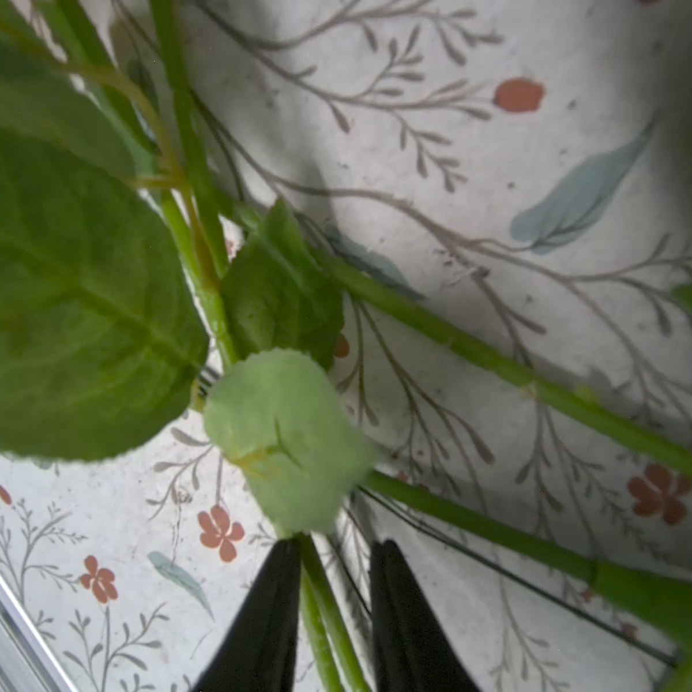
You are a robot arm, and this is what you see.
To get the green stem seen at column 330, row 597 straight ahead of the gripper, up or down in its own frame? Down.
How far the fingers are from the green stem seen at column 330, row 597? About 2.9 cm.
